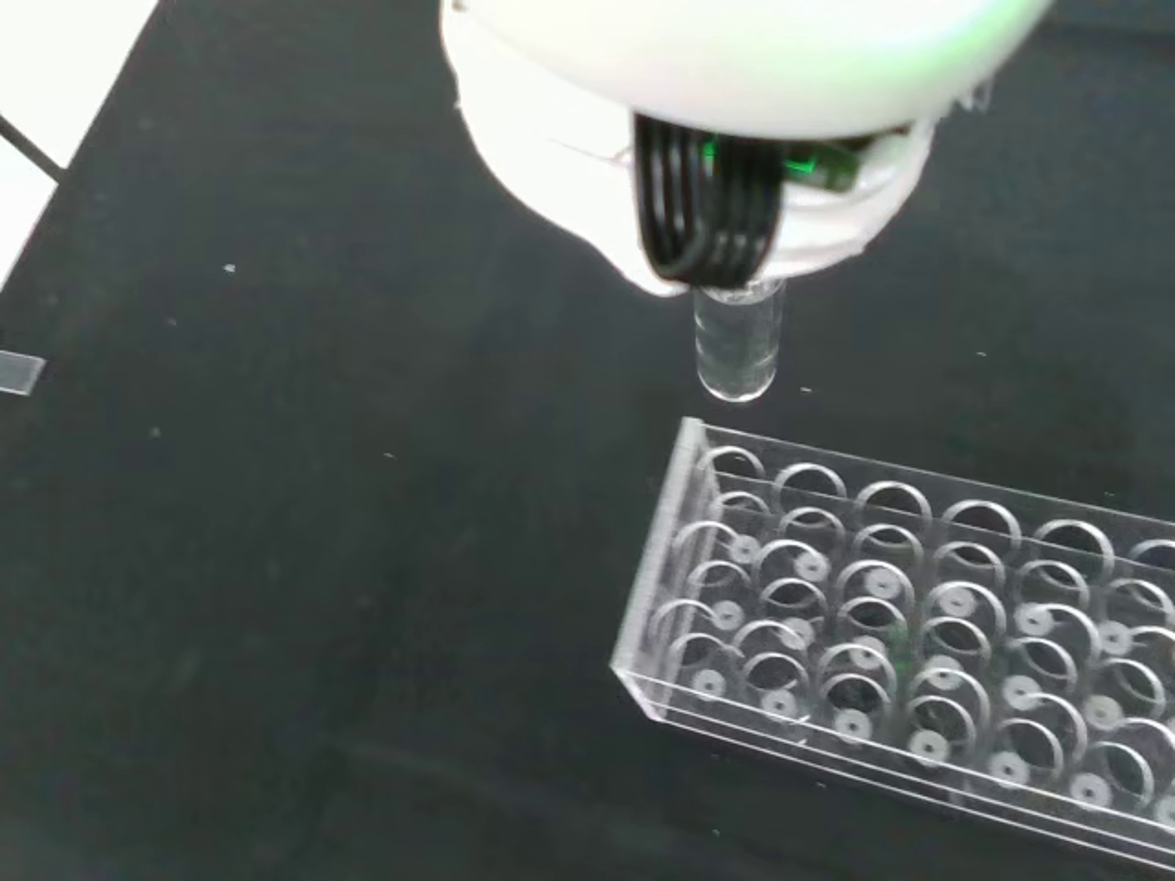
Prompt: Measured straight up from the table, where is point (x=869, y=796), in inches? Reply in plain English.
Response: Measured up from the table, point (x=869, y=796) is at 0.0 in.

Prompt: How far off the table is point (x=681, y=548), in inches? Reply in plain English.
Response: Point (x=681, y=548) is 2.3 in above the table.

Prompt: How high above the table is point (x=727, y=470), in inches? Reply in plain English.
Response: Point (x=727, y=470) is 1.6 in above the table.

